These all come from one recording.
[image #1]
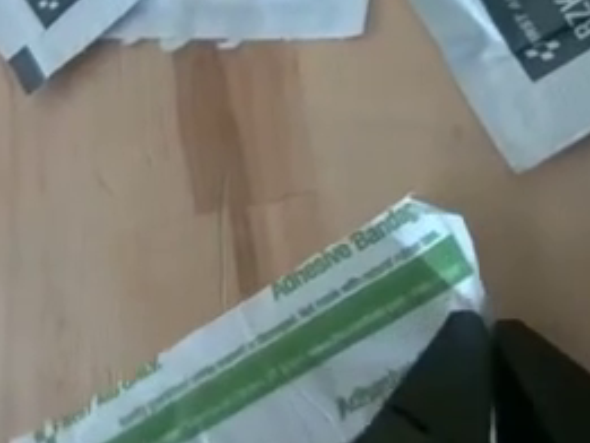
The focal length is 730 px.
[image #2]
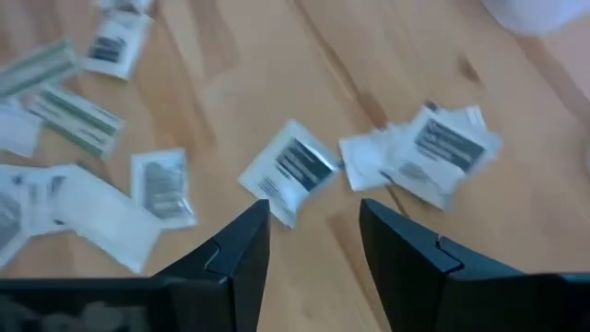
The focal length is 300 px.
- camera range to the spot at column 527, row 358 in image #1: 8.7 centimeters.
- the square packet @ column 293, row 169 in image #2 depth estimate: 19.9 centimeters.
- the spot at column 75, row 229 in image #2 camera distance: 21.8 centimeters.
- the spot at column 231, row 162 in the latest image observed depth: 21.0 centimeters.
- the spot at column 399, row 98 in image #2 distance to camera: 19.9 centimeters.
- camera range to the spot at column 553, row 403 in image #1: 7.5 centimeters.
